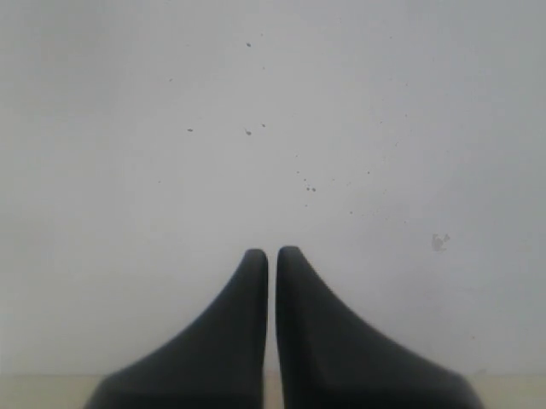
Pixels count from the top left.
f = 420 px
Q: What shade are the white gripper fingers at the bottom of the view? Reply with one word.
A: Black
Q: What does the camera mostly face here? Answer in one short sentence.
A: It mostly faces a plain, pale wall with a few small marks on it.
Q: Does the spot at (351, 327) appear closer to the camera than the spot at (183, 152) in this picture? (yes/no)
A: yes
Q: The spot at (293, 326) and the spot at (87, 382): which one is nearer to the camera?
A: the spot at (293, 326)
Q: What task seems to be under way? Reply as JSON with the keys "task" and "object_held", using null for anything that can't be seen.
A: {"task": null, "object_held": null}
